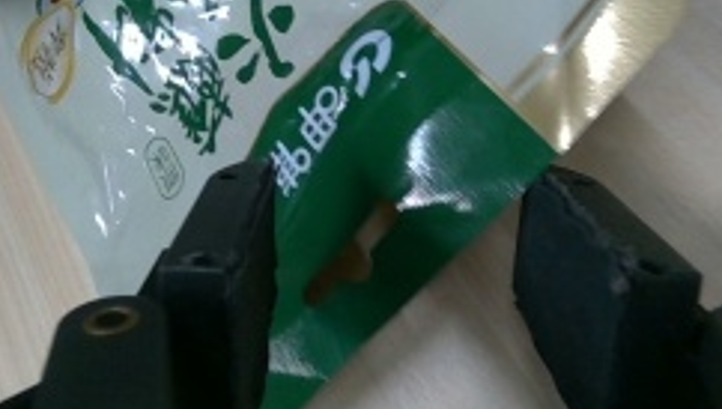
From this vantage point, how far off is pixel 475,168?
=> 100 mm
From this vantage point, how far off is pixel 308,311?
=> 125 mm
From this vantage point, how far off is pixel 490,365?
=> 121 mm
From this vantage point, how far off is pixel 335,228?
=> 122 mm
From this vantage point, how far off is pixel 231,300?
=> 71 mm
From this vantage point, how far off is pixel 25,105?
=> 181 mm
